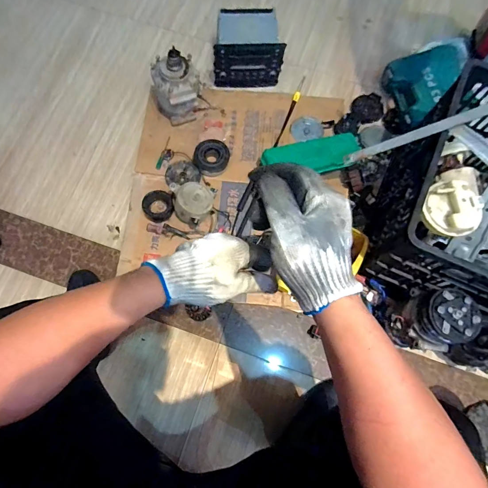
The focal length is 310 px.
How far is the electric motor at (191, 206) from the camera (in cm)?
87.0
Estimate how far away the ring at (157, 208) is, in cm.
89.6
